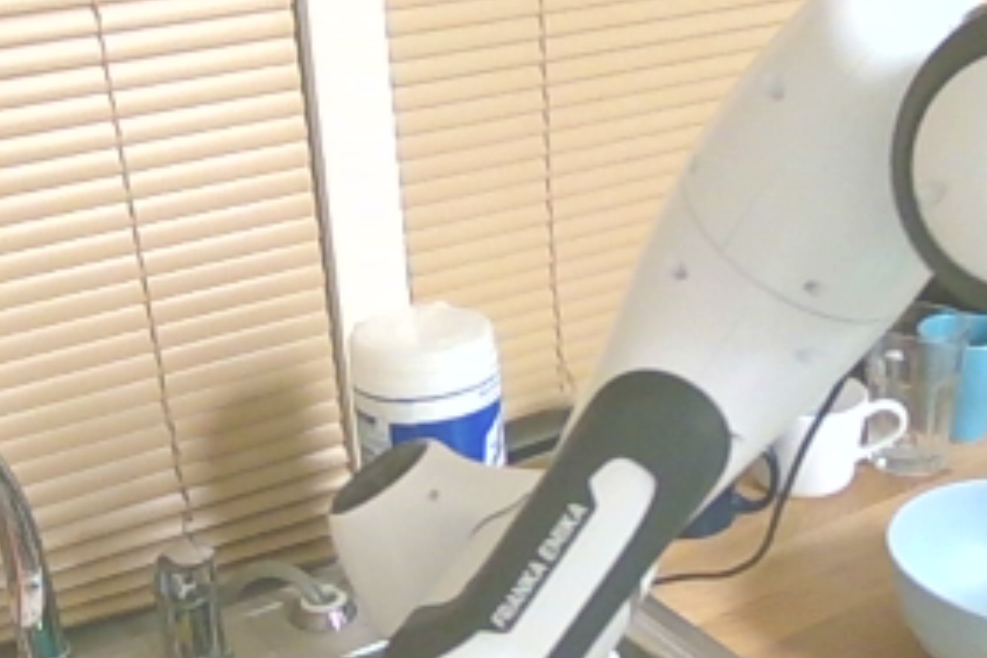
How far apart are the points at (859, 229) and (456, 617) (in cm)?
25.7
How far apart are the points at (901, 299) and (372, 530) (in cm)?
32.3
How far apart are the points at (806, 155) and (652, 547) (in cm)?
17.5
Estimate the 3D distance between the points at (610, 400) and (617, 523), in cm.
5.3
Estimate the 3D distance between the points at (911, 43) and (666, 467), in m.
0.18
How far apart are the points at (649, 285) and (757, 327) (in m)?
0.05
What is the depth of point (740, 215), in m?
0.53
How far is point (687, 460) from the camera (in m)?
0.56
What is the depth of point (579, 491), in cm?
58.5
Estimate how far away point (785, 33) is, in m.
0.52
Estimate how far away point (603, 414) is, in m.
0.57
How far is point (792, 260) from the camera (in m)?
0.53
